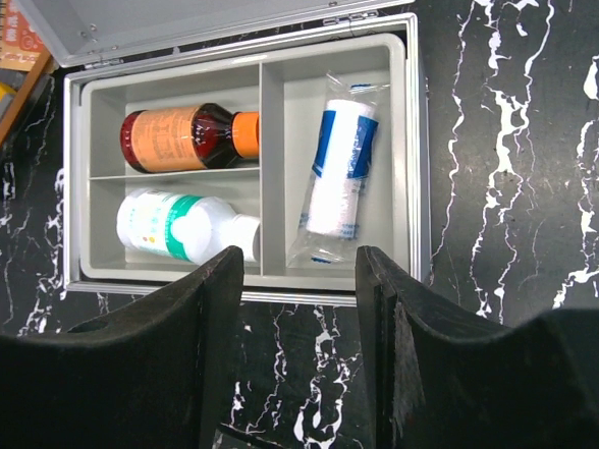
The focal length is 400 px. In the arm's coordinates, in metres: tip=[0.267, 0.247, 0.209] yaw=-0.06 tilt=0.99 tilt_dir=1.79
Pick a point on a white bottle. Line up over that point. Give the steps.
White bottle: pixel (187, 227)
Where the gripper would land: (392, 240)
Gap right in the picture ≈ -0.104 m
Gap up in the picture ≈ 0.010 m
Picture right, in the arm's axes = (cos(yaw), sin(yaw)) = (cos(-0.06), sin(-0.06)) = (0.998, -0.060)
Picture up, in the arm's axes = (-sin(yaw), cos(yaw)) = (0.060, 0.998)
Move = gap right × picture right + gap up × picture up = -0.104 × (0.998, -0.060) + 0.010 × (0.060, 0.998) = (-0.103, 0.016) m
New position = tip + move = (0.267, 0.247) + (-0.103, 0.016) = (0.164, 0.263) m
Distance to move = √((-0.103)² + 0.016²) = 0.104 m
Lined up to begin with (within 0.02 m)? 0.104 ≥ 0.02, so no
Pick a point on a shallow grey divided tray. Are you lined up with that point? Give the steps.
Shallow grey divided tray: pixel (282, 82)
Where the gripper would land: (392, 240)
Gap right in the picture ≈ -0.058 m
Gap up in the picture ≈ 0.108 m
Picture right, in the arm's axes = (cos(yaw), sin(yaw)) = (cos(-0.06), sin(-0.06)) = (0.998, -0.060)
Picture up, in the arm's axes = (-sin(yaw), cos(yaw)) = (0.060, 0.998)
Move = gap right × picture right + gap up × picture up = -0.058 × (0.998, -0.060) + 0.108 × (0.060, 0.998) = (-0.051, 0.111) m
New position = tip + move = (0.267, 0.247) + (-0.051, 0.111) = (0.216, 0.358) m
Distance to move = √((-0.051)² + 0.111²) = 0.122 m
Lined up (within 0.02 m)? 0.122 ≥ 0.02, so no
